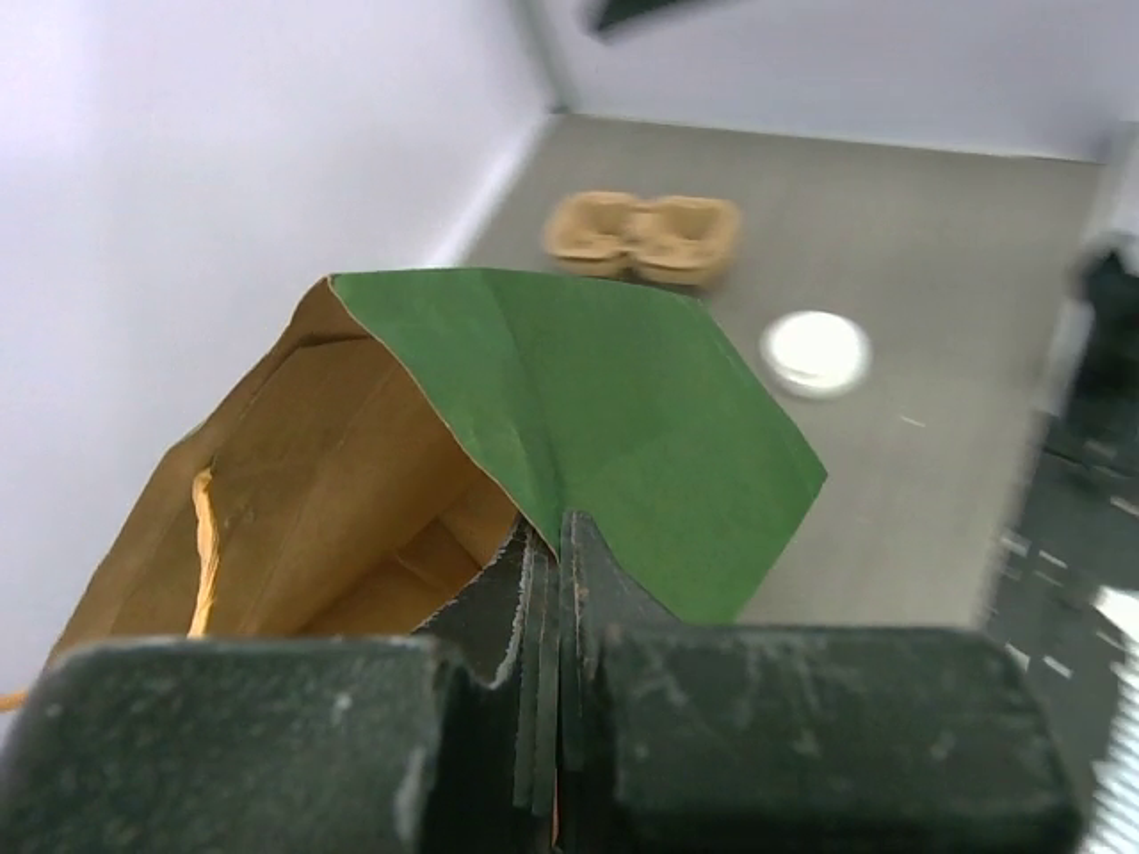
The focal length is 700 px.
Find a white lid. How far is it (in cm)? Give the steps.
Location: (815, 351)
Edge pixels: (760, 354), (869, 354)
Span in the image = 869 - 760 = 109 px
Actual span ≈ 10.9 cm
Depth = focal length · actual span / span in the image = 700 · 10.9 / 109 = 70.0 cm
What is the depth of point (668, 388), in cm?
23.9
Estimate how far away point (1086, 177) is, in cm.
72.0
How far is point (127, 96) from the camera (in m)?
0.60
